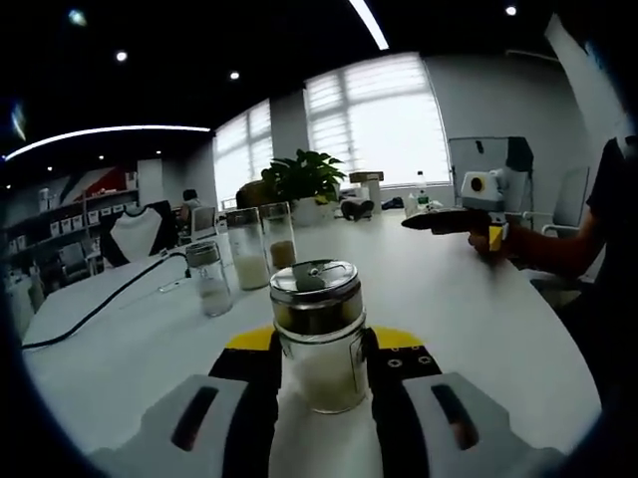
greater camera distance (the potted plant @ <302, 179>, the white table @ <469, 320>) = The potted plant.
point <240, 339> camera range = 9.0 cm.
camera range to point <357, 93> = 219.5 cm.
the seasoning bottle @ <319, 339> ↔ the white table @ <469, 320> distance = 15.9 cm.
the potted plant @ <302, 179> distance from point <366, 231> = 43.5 cm.
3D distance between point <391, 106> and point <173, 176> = 492.0 cm.
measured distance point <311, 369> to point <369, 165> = 253.0 cm.
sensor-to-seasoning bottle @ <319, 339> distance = 8.2 cm.
